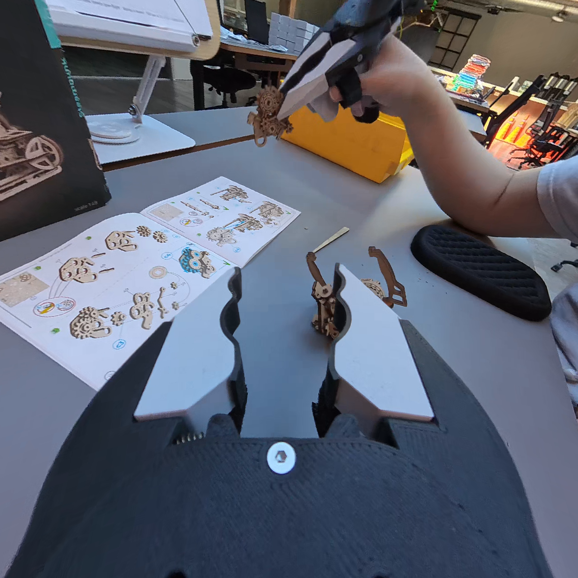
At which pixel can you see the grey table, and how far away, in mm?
[344,187], 461 mm

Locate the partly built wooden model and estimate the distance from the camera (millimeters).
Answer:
(325,300), 176 millimeters

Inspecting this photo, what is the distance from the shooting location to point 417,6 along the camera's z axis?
253mm

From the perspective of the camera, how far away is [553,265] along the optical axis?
2.131m

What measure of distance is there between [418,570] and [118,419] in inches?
2.68

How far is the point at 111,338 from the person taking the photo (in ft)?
0.584

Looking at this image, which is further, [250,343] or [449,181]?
[449,181]

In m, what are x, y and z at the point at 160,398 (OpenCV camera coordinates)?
(-0.035, 0.030, 0.065)

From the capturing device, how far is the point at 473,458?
5.3 centimetres

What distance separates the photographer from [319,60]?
11.10 inches

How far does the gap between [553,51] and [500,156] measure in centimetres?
250.0

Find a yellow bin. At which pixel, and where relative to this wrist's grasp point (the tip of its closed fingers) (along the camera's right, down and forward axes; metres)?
[350,147], offset (0.127, -0.276, 0.344)

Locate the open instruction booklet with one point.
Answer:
(131, 275)

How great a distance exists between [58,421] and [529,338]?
0.436 m

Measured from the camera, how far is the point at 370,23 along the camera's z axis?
0.241 meters

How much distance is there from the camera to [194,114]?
21.93 inches

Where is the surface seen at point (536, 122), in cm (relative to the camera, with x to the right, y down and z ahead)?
(467.5, -313.1, 457.3)

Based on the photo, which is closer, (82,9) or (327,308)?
(327,308)

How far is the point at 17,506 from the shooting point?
11.6 centimetres

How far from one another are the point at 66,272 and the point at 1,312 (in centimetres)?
4.7

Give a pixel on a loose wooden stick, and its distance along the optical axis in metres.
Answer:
(332, 239), 0.325 metres

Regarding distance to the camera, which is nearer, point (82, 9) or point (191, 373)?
point (191, 373)
